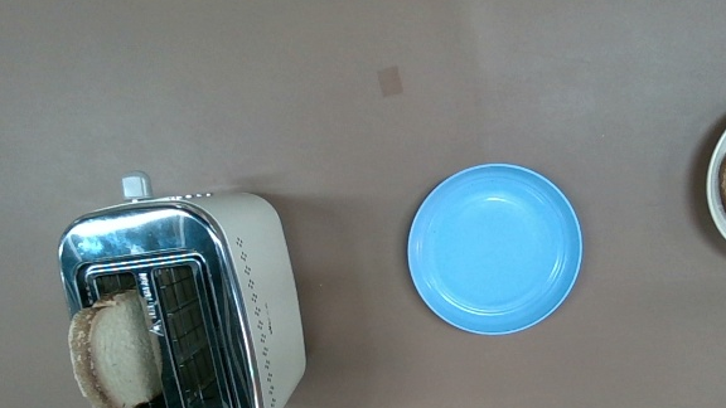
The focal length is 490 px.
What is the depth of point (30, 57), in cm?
55.6
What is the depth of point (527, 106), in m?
0.55
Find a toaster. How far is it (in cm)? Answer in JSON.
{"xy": [206, 261], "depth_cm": 41.0}
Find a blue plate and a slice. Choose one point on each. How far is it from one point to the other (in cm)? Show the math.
Blue plate: pixel (494, 236), depth ≈ 57.4 cm
Slice: pixel (116, 359), depth ≈ 40.6 cm
Offset in the image plane ≈ 36.5 cm
Depth offset = 57.4 - 40.6 = 16.8 cm
Straight-line distance = sqrt(offset in the image plane^2 + depth offset^2) = sqrt(36.5^2 + 16.8^2) = 40.2 cm
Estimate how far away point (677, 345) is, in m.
0.60
